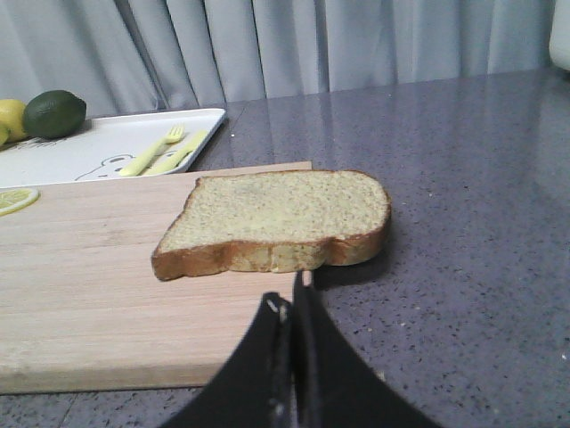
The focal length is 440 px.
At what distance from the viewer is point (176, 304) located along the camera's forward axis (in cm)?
23.8

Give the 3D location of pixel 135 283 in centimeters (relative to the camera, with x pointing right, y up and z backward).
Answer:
(-8.7, -4.7, -26.1)

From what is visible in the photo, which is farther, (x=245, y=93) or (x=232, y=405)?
(x=245, y=93)

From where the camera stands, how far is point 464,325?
219 mm

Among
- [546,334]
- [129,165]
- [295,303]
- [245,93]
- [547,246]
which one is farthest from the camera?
[245,93]

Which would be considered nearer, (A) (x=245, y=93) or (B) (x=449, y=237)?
(B) (x=449, y=237)

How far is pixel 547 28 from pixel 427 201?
1.636 ft

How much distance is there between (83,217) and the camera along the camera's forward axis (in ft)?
1.16

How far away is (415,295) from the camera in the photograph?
0.24 metres

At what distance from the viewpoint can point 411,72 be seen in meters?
0.71

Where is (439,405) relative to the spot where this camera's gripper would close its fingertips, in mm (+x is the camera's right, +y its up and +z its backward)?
(61, -50, -65)

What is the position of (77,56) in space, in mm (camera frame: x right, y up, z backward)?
(-343, 246, -740)

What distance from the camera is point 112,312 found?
0.24 meters

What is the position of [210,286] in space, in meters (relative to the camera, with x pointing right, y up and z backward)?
(-0.041, -0.047, -0.250)

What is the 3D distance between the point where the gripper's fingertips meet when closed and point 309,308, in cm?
1.9

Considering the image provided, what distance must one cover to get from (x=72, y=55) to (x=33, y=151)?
0.22 m

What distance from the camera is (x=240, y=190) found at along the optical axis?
324mm

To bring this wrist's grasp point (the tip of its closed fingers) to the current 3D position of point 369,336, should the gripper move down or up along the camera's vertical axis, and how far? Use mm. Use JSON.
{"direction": "down", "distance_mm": 35}

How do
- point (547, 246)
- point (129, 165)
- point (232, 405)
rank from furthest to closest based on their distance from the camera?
point (129, 165), point (547, 246), point (232, 405)

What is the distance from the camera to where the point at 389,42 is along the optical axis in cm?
69.7

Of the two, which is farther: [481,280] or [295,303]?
[481,280]

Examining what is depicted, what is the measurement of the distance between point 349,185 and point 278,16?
0.48 m

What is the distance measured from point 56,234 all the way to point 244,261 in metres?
0.17

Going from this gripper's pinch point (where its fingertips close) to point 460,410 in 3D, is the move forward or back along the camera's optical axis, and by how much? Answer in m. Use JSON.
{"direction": "forward", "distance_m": 0.061}

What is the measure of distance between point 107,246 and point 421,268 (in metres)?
0.21

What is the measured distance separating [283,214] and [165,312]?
0.09 meters

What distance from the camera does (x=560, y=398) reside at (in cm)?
17.7
